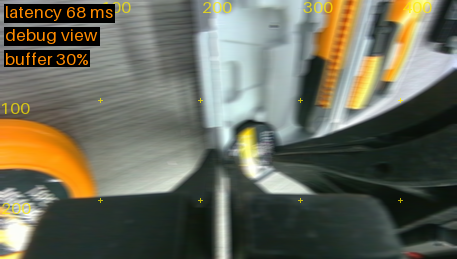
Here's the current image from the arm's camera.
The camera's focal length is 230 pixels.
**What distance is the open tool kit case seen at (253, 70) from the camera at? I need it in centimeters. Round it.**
14cm

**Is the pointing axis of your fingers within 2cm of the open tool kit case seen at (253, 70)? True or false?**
false

